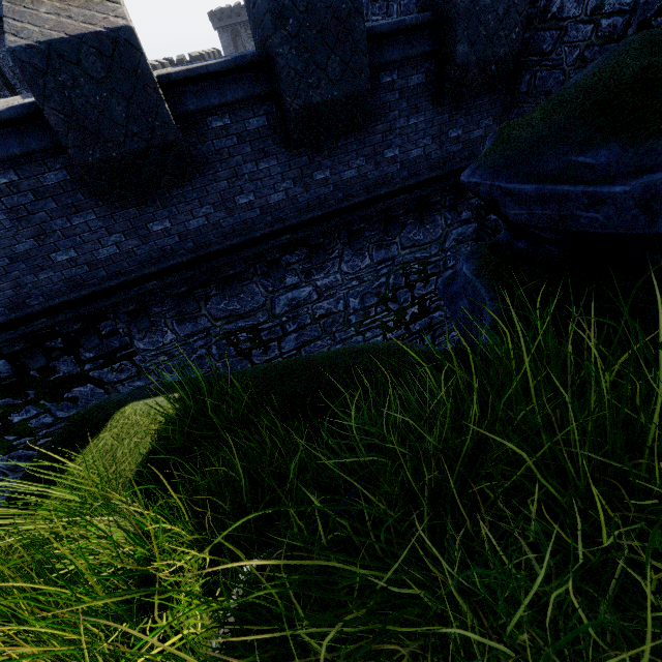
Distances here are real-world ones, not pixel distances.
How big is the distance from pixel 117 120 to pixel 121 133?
5.9 inches

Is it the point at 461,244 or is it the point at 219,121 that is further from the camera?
the point at 461,244

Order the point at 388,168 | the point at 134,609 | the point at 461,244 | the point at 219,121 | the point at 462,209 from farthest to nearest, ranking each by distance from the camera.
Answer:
1. the point at 461,244
2. the point at 462,209
3. the point at 388,168
4. the point at 219,121
5. the point at 134,609

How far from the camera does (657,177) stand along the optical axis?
263 centimetres

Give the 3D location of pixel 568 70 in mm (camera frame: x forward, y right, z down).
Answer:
(5766, 4135, -4531)

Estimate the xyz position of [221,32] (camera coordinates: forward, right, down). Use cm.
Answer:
(7725, -2547, -6965)

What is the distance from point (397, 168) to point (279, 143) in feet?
8.17

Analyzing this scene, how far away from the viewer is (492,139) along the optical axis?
5043 mm

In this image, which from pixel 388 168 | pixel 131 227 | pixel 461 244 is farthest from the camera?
pixel 461 244

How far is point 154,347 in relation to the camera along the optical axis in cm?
744

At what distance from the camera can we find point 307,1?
169 inches

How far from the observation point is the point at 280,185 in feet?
19.7

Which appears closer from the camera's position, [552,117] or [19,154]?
[552,117]

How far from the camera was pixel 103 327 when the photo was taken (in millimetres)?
6734

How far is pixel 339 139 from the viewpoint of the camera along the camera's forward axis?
19.5 ft

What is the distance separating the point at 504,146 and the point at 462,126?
3.15 m

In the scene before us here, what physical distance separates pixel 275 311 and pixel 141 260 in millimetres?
3183

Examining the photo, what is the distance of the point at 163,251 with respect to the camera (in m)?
5.88

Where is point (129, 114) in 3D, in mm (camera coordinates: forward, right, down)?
(4250, -2583, -2782)

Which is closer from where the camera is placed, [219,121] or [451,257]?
[219,121]

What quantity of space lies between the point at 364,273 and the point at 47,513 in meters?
7.33

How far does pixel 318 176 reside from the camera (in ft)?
20.3

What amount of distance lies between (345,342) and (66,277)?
6.63m
